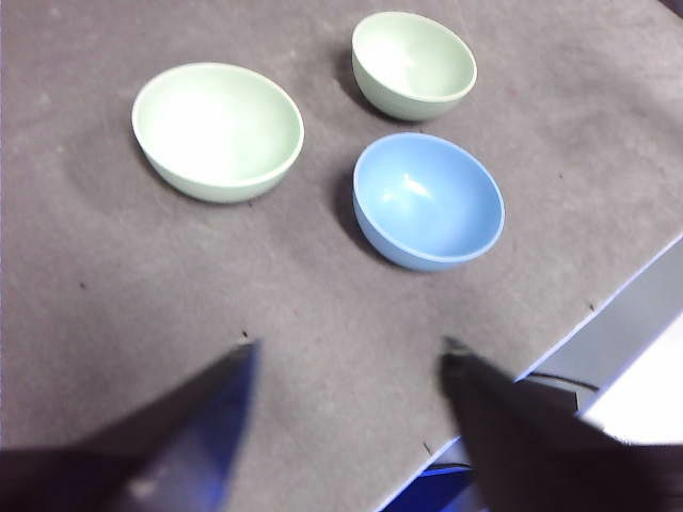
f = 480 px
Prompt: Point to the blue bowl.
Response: x=430, y=200

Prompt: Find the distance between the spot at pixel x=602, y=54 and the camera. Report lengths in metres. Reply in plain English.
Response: Looks like 0.718 meters.

